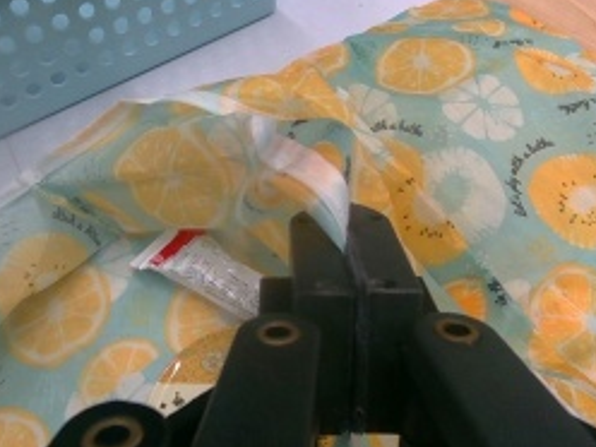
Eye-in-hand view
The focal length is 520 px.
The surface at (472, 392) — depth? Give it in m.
0.060 m

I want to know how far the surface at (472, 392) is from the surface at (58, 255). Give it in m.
0.206 m

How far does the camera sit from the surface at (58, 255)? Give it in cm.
22.5 cm

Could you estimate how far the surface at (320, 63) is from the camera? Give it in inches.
11.6 in

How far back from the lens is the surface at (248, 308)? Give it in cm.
21.6 cm

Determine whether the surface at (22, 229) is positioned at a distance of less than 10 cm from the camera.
no

